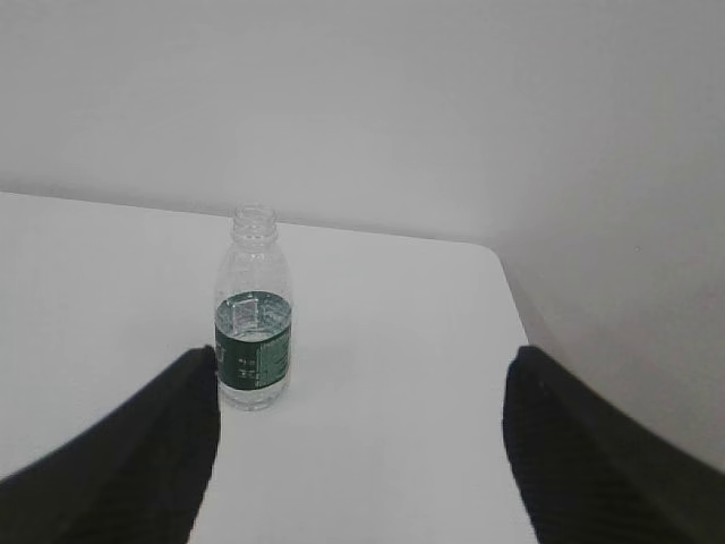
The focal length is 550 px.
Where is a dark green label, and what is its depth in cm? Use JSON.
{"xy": [250, 363], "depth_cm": 43.2}
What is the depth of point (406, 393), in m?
0.500
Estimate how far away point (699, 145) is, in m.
0.618
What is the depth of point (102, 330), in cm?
51.9
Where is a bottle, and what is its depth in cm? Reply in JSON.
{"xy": [253, 294], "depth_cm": 41.8}
